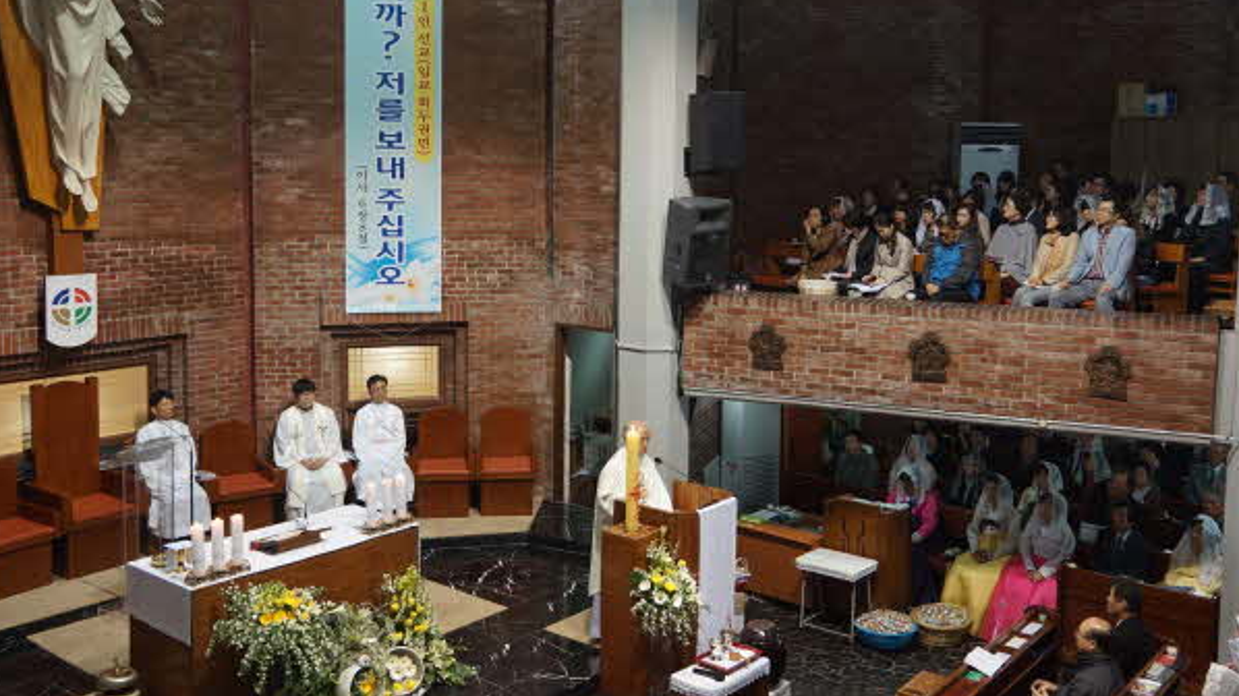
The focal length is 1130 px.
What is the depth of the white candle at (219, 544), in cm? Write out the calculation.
Edge pixels: (217, 518), (219, 571)
Real size ~ 35.5 cm
Size in the image = sqrt((219 - 217)**2 + (571 - 518)**2) = 53 px
Depth = focal length * real size / size in the image = 1130 * 35.5 / 53 = 756.9 cm
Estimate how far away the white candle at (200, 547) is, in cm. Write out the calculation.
Edge pixels: (199, 523), (199, 578)
Real size ~ 36.1 cm
Size in the image = 578 - 523 = 55 px
Depth = focal length * real size / size in the image = 1130 * 36.1 / 55 = 741.7 cm
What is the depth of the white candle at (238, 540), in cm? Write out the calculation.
Edge pixels: (237, 512), (239, 567)
Real size ~ 36.5 cm
Size in the image = sqrt((239 - 237)**2 + (567 - 512)**2) = 55 px
Depth = focal length * real size / size in the image = 1130 * 36.5 / 55 = 749.9 cm
